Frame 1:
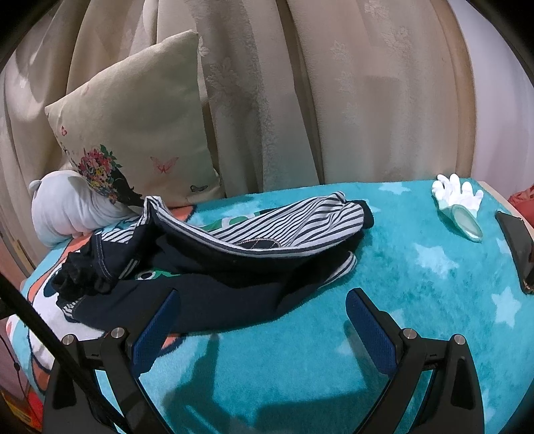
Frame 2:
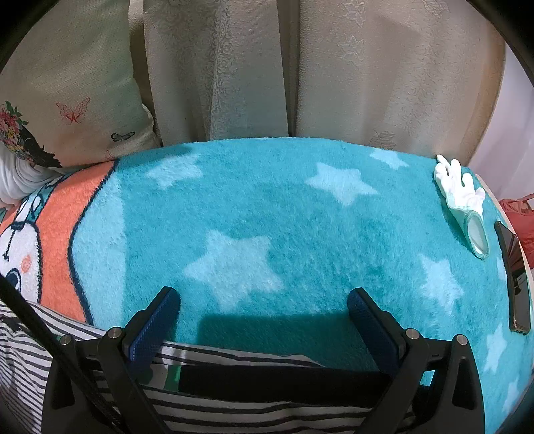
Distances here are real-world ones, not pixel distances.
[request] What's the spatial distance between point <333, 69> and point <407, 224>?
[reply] Around 6.7 in
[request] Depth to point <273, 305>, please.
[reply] Around 4.3 in
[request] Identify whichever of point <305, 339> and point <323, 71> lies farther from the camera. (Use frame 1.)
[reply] Point <323, 71>
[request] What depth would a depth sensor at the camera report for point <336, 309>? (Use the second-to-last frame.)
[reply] Around 5.3 in
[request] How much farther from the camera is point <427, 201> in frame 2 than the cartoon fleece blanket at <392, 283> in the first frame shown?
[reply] 1.1 in
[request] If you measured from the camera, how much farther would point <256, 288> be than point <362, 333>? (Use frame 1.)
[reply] Around 2.7 in
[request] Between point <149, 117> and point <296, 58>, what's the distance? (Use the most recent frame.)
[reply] Around 6.9 in
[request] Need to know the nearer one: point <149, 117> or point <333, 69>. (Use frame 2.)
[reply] Point <333, 69>
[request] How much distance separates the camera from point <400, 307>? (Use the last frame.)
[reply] Around 4.1 in
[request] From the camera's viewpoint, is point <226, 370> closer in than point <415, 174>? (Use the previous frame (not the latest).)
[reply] Yes
